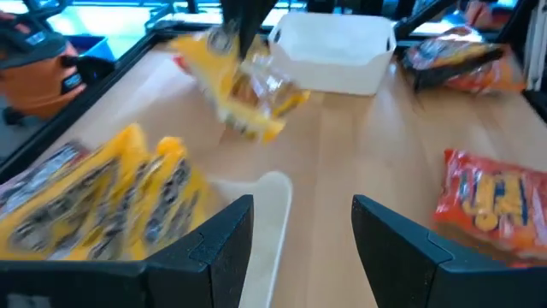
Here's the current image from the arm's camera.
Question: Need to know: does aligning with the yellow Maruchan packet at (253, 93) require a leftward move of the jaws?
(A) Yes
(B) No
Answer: A

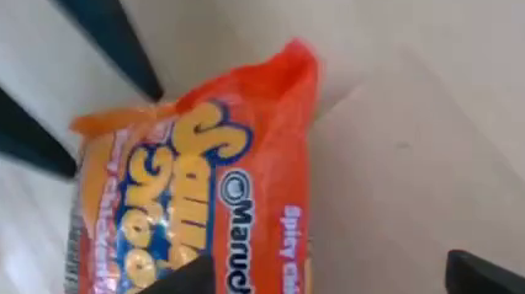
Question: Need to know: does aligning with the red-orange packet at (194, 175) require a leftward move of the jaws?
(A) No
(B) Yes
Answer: B

